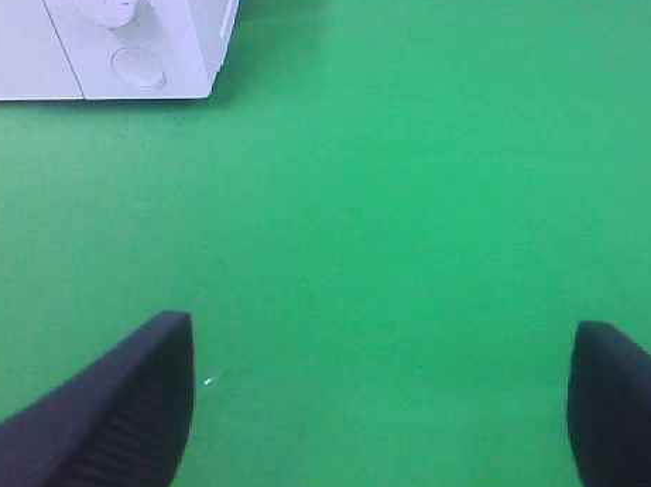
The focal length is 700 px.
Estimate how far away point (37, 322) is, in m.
0.415
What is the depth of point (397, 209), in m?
0.471
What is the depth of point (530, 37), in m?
0.598
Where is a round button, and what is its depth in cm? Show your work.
Location: (136, 65)
Opposite edges: (112, 67), (163, 67)
Apparent size = 163 - 112 = 51 px
True size ~ 3.5 cm
Depth = focal length * true size / apparent size = 700 * 3.5 / 51 = 48.0 cm
